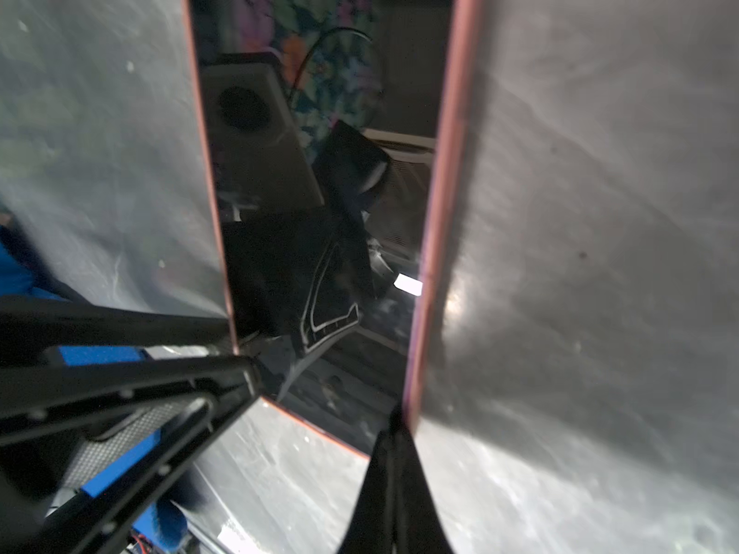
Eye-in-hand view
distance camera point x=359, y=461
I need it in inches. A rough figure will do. I'd estimate 5 inches.
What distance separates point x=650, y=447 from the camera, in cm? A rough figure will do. Maybe 7 centimetres.
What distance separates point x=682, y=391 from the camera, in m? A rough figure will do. 0.06 metres.
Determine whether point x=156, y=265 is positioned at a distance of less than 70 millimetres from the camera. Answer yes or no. No.
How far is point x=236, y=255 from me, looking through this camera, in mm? 110 millimetres or so.
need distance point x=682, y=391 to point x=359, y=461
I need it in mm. It comes to 108 millimetres.
